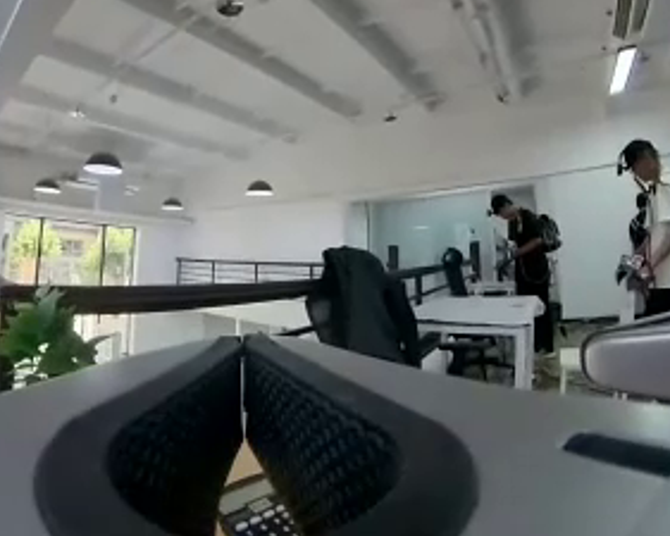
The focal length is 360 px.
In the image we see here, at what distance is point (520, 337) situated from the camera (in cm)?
198.0

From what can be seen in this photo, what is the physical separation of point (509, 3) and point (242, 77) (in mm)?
3691

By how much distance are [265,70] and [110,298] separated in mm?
4434

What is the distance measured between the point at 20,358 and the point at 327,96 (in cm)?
592.7

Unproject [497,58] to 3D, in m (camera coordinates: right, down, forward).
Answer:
(2.142, -2.425, 3.964)

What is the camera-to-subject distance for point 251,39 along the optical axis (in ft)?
12.485

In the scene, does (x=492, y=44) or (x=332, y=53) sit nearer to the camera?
(x=492, y=44)

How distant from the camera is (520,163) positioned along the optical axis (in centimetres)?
534.5

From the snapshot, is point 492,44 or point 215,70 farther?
point 215,70

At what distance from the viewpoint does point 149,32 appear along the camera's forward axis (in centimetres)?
327.9

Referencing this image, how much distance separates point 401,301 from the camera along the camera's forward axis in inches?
73.22

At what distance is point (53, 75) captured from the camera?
3521 mm

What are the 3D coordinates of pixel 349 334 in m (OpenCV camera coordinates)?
(0.066, 0.295, 1.667)

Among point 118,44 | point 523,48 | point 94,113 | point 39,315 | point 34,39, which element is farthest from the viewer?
point 94,113

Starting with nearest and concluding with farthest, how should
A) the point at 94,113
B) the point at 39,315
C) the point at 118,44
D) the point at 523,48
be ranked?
the point at 39,315 < the point at 118,44 < the point at 523,48 < the point at 94,113

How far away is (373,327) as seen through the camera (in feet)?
5.663

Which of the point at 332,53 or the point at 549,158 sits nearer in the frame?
the point at 332,53

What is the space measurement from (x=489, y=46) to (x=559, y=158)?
7.449 ft

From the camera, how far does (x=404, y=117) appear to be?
6093 mm

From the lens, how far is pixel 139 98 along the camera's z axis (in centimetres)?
463.2

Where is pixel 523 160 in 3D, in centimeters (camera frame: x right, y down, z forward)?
(294.3, -148.2, 533.0)

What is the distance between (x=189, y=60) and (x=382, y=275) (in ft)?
13.690

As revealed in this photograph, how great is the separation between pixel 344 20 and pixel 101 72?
3320 millimetres
